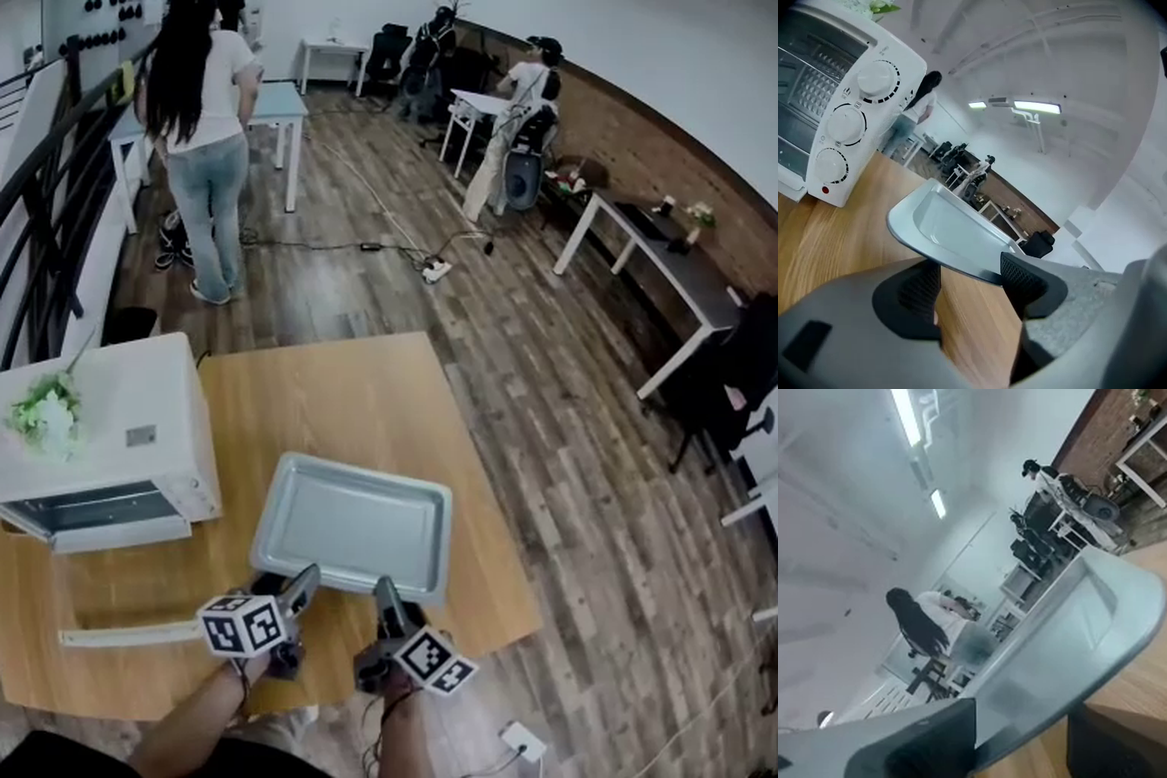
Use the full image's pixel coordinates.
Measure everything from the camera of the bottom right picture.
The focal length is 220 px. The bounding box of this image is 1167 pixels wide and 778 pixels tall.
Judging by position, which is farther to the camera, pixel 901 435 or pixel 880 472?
pixel 880 472

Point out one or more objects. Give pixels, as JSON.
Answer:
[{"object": "tray", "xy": [1086, 624]}]

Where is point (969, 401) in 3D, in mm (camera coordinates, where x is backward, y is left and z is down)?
(-3109, 179, -2928)

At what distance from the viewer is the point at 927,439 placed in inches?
108.41

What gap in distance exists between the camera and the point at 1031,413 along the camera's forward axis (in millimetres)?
2723

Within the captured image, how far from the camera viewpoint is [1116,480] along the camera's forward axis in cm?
251.5

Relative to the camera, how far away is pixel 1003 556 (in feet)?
18.267

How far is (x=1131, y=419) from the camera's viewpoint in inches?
67.30

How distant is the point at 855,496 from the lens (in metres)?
3.378

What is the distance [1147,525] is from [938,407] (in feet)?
8.931

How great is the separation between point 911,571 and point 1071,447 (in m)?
4.637

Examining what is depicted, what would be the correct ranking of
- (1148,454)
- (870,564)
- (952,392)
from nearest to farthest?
(1148,454), (952,392), (870,564)

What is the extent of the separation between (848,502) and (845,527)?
393 millimetres

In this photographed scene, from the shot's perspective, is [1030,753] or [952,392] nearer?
[1030,753]

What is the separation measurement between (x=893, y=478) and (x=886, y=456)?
1.811ft

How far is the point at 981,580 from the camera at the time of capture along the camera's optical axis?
5689mm

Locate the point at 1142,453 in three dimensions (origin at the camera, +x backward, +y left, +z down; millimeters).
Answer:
(-2015, -1992, -1661)

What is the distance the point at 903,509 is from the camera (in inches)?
185.64
